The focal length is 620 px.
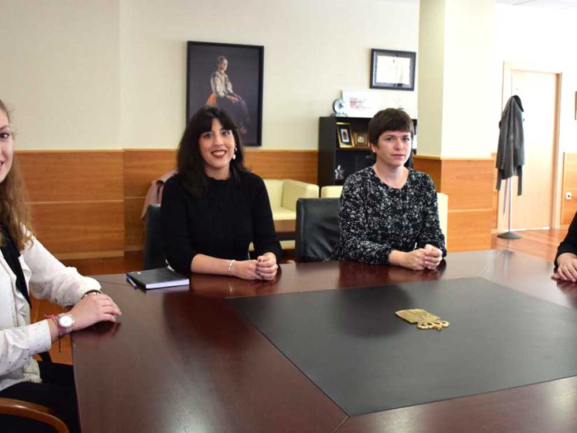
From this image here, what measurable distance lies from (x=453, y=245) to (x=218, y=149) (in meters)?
3.40

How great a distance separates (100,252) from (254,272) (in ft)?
13.9

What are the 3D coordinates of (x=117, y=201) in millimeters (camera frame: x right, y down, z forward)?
(-1598, -143, 5968)

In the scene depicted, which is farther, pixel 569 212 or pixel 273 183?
pixel 569 212

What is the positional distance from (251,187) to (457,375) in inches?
55.8

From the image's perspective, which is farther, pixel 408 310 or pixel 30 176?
pixel 30 176

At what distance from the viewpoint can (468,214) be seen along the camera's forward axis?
5.26 metres

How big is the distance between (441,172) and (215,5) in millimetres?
2839

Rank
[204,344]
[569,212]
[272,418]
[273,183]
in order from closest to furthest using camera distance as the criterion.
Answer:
[272,418] < [204,344] < [273,183] < [569,212]

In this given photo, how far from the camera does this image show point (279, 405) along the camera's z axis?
112 cm

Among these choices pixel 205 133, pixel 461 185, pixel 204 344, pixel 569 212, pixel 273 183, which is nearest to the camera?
pixel 204 344

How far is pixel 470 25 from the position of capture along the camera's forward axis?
503 centimetres

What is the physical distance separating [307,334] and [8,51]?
16.4 feet

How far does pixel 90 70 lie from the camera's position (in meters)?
5.70

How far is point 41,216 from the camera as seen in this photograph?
228 inches

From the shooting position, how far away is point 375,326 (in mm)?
1552

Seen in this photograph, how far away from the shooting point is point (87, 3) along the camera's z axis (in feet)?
18.4

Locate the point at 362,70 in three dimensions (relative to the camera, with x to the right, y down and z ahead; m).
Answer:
(0.81, -1.58, 6.75)

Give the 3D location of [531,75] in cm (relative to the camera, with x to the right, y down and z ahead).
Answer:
(291, -169, 732)

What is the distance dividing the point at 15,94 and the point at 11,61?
0.93 ft

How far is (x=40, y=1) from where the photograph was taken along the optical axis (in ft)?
18.1

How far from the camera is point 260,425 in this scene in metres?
1.05

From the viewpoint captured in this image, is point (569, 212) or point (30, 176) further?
point (569, 212)
